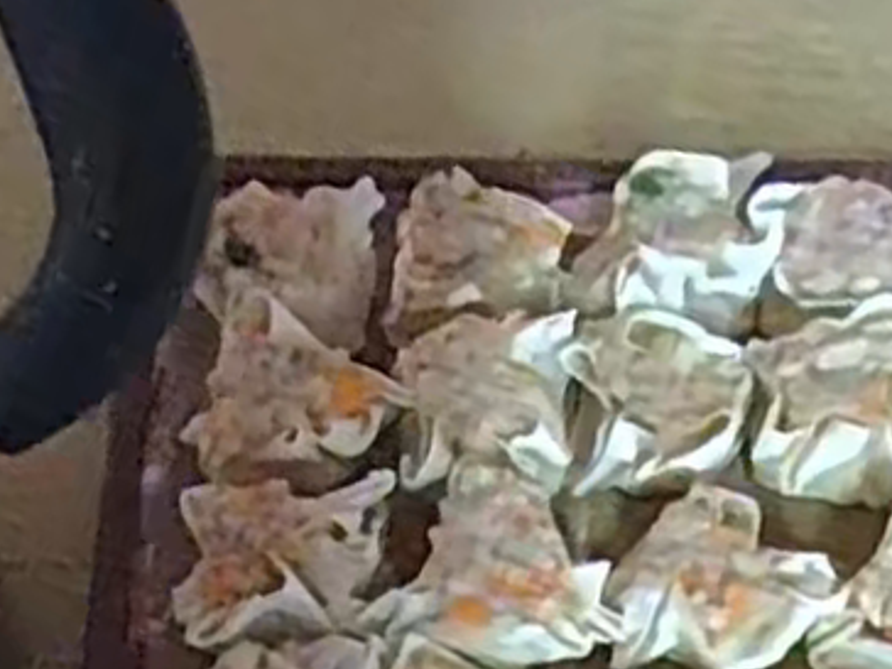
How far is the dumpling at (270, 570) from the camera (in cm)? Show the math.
Edge pixels: (178, 510), (388, 510)
Actual span ≈ 3.8 cm
Span in pixels = 388 - 178 = 210 px
Focal length ≈ 1600 px
Depth = focal length * actual span / span in pixels = 1600 * 3.8 / 210 = 29.0 cm
